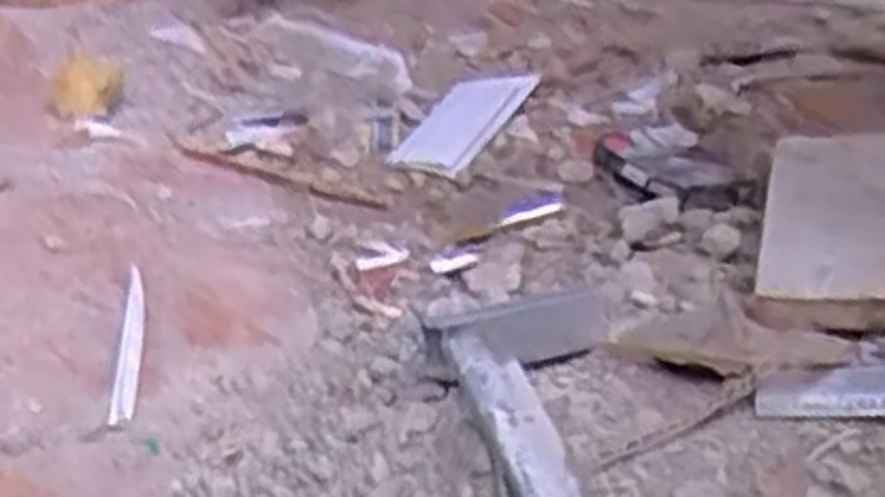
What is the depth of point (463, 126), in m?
0.933
